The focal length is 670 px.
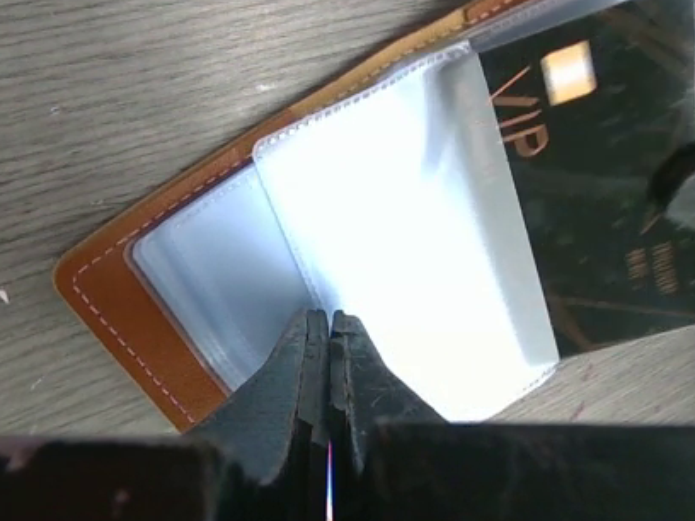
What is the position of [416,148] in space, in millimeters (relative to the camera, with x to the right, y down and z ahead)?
(15, -24, 146)

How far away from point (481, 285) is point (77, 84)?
0.101 metres

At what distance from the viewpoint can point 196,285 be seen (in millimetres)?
137

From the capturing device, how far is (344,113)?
0.138 m

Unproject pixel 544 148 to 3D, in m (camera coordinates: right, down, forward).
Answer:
(0.044, -0.025, 0.149)

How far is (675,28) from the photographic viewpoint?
0.139m

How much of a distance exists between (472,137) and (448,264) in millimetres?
31

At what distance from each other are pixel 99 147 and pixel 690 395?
238mm

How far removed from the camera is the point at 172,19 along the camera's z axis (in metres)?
0.121

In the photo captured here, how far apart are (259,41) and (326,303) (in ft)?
0.192

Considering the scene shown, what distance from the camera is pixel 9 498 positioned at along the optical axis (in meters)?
0.031

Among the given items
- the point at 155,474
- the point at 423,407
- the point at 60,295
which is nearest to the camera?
the point at 155,474

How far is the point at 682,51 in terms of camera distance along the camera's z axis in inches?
5.56

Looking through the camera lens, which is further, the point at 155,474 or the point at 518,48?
the point at 518,48

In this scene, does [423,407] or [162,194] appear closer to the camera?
[423,407]

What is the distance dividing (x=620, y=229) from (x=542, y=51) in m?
0.047

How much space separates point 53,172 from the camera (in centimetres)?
12.0

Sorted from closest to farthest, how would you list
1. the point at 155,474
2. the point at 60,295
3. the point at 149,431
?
the point at 155,474 → the point at 60,295 → the point at 149,431

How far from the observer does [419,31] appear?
14.3 centimetres

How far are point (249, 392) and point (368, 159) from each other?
6.4 cm

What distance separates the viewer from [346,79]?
0.458 feet

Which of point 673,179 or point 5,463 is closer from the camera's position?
point 5,463

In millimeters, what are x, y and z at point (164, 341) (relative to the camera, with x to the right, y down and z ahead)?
(-38, 17, 138)
